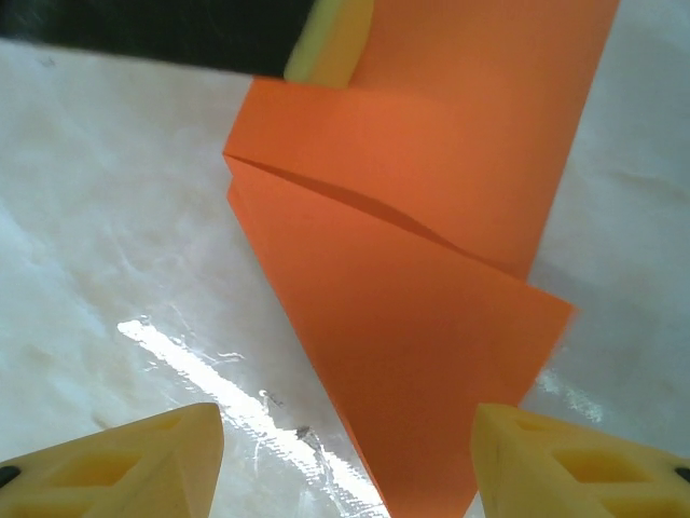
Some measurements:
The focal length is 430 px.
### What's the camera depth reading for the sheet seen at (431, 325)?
Maybe 12.4 centimetres.

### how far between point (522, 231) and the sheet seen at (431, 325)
Straight line: 3.9 centimetres.

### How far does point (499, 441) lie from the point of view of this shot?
Roughly 7.8 centimetres.

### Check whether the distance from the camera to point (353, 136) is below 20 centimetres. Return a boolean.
true

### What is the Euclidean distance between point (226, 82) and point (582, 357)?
That's roughly 13.8 centimetres.

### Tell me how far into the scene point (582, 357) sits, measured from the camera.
I'd estimate 12.4 centimetres.

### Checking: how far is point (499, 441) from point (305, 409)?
The distance is about 7.0 centimetres.

